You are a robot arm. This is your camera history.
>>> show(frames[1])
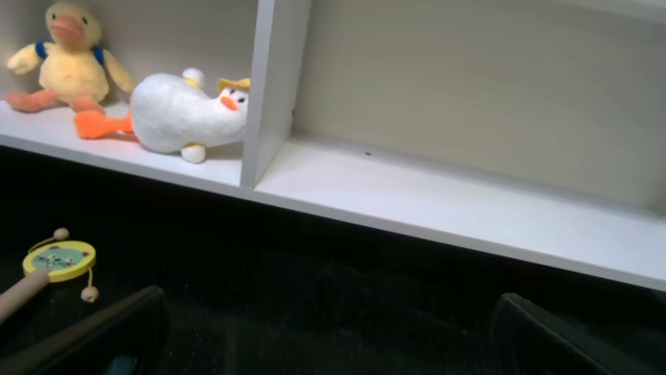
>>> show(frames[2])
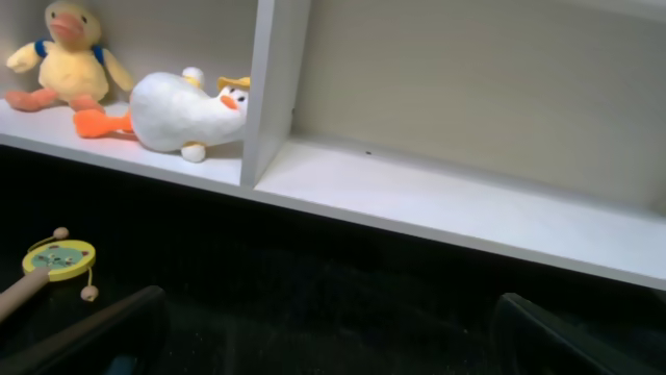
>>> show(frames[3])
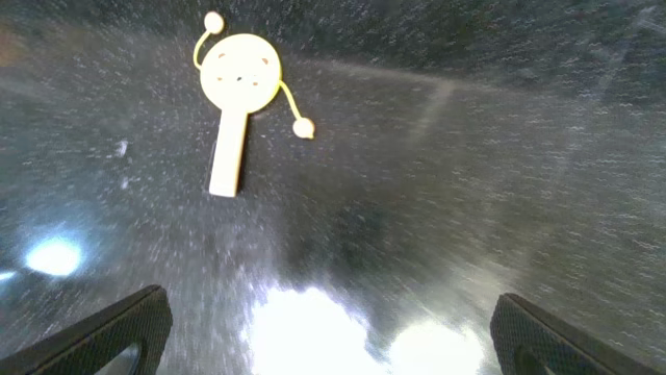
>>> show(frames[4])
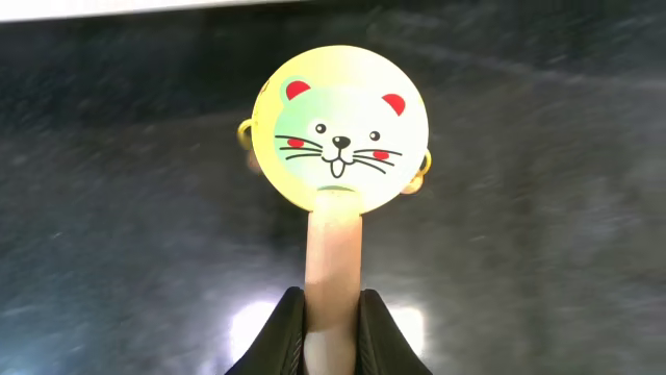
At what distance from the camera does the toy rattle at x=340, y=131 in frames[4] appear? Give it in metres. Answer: 0.084 metres
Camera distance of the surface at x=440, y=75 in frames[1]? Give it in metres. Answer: 0.432 metres
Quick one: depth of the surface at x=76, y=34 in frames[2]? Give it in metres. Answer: 0.373 metres
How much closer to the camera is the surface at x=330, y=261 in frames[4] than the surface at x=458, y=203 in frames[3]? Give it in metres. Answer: 0.117 metres
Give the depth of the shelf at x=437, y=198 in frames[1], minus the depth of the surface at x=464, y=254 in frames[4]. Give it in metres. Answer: 0.153 metres
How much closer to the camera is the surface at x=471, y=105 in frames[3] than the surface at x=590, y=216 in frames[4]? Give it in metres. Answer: 0.039 metres
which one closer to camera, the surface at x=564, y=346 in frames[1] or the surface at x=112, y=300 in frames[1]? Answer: the surface at x=564, y=346 in frames[1]
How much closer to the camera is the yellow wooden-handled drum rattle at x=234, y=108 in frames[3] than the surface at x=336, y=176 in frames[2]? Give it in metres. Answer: 0.180 metres
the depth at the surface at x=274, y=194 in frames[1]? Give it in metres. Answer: 0.316 metres
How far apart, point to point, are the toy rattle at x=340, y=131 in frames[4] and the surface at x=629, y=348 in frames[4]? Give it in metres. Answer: 0.280 metres
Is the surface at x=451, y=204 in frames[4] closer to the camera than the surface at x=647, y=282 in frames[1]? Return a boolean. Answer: true
